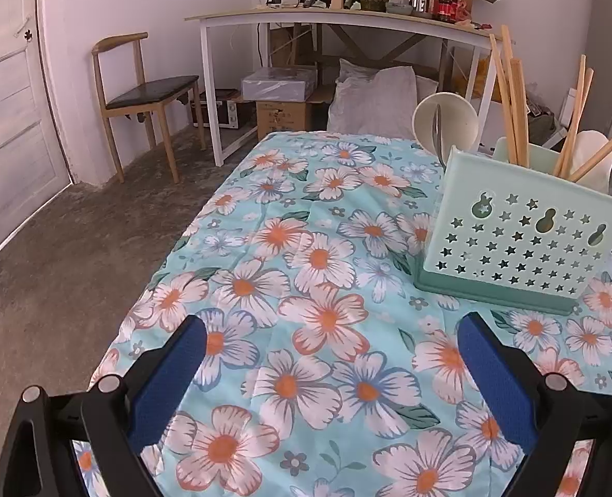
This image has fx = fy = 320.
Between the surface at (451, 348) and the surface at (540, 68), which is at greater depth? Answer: the surface at (540, 68)
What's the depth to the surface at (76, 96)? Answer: 106.6 cm
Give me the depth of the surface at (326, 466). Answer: 17.0 cm
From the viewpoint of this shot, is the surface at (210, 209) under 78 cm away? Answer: yep
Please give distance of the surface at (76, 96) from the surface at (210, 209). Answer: 133.8 cm
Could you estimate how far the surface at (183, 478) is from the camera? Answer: 15.9 cm
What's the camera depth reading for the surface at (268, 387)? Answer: 21.0 cm
